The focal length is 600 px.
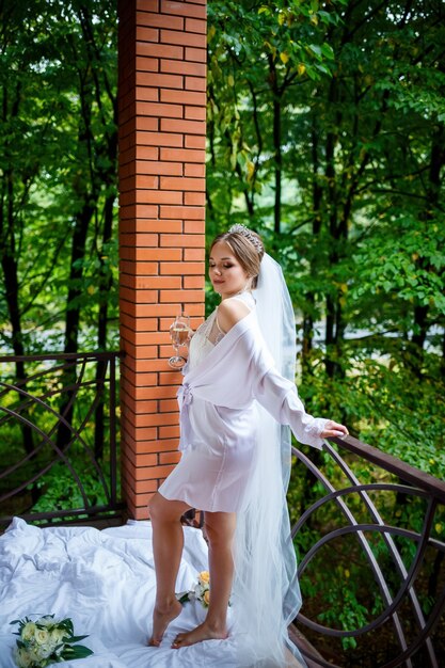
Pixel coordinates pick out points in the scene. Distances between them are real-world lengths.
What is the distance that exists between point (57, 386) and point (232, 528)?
3.97 m

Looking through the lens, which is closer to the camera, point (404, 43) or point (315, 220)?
point (404, 43)

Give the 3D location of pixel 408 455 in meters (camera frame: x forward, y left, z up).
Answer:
(4.88, -1.50, -0.98)

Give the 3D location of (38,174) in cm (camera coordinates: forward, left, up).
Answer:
(634, 192, 167)

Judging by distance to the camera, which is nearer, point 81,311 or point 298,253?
point 298,253

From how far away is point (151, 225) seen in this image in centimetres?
321

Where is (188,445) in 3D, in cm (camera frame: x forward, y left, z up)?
(240, 14, -44)

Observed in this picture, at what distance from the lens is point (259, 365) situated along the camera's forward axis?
7.14ft

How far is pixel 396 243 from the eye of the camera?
5.14m

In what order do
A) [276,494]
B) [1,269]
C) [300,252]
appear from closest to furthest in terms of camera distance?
1. [276,494]
2. [300,252]
3. [1,269]

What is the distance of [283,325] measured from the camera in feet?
8.05

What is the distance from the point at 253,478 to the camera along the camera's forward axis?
2.35 m

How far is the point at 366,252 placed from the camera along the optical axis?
5289 millimetres

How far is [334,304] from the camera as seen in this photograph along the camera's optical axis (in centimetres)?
652

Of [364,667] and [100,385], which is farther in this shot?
[364,667]

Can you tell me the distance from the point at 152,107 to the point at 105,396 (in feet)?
11.1

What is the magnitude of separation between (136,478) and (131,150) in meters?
1.78

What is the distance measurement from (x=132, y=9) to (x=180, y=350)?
1754mm

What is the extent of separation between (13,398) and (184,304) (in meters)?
4.99

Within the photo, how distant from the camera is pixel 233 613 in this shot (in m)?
2.44

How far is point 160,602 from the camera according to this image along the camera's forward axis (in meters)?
2.44

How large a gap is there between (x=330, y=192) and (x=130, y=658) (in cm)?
531

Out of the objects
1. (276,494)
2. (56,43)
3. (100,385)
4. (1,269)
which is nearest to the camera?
(276,494)
